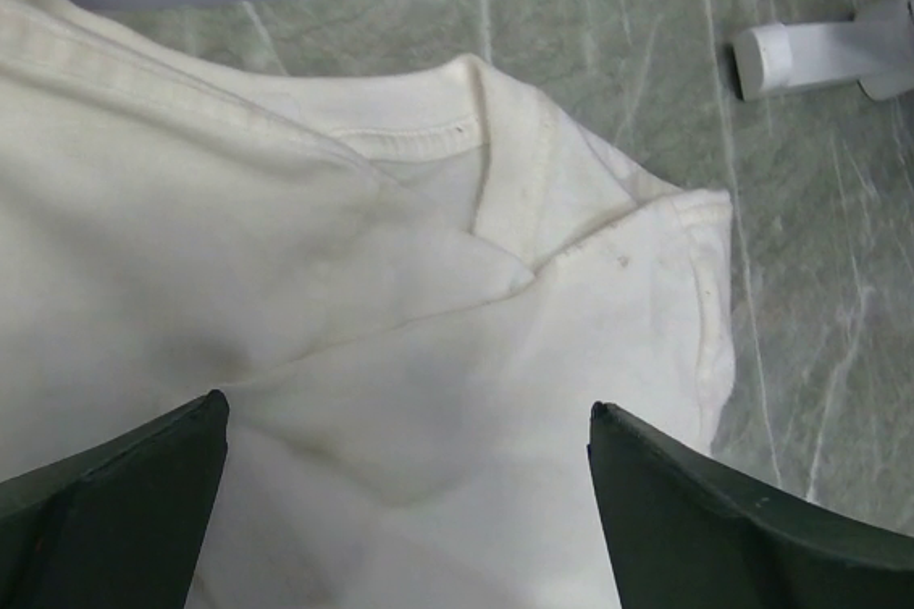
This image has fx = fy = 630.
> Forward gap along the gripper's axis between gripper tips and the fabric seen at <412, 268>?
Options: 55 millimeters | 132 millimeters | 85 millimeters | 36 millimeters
55 millimeters
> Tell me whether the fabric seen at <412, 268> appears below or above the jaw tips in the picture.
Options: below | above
above
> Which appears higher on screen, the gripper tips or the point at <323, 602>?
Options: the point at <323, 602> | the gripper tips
the gripper tips
